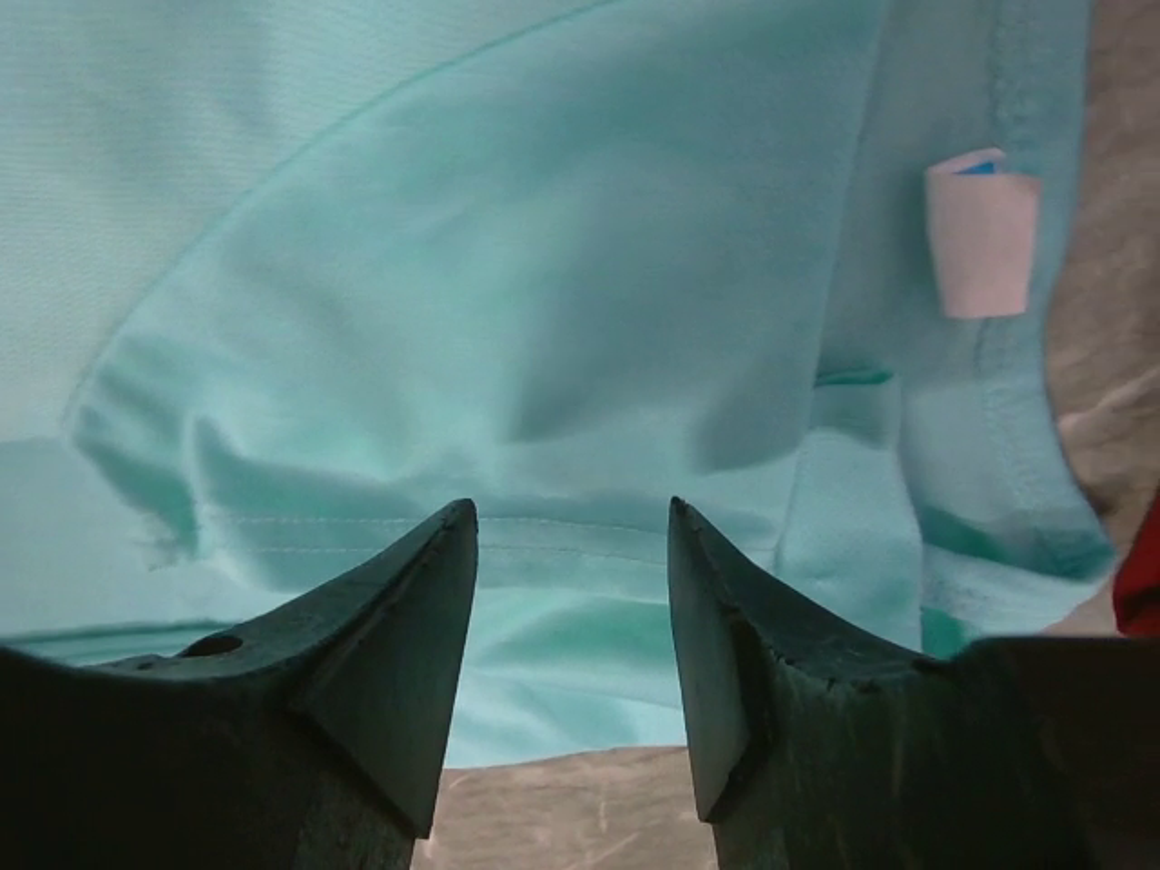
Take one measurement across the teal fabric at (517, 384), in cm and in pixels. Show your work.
Actual size ≈ 22.3 cm
Endpoints: (67, 403), (1041, 362)
Size in the image = √((1041 − 67)² + (403 − 362)²) = 975 px
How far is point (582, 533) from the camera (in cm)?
18.6
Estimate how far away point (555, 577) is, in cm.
19.2
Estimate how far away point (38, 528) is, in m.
0.203
